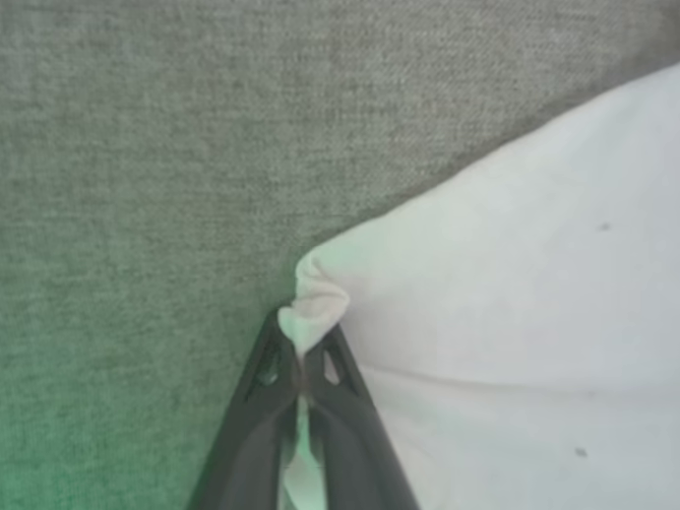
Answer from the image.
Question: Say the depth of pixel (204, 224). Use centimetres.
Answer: 8.1

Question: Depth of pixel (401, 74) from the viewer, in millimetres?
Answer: 87

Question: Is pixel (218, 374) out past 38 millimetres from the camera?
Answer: Yes

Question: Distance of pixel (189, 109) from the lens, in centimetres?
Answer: 7.8

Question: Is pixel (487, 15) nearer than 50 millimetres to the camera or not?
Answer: No

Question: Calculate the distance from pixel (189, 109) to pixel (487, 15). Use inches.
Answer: 2.3

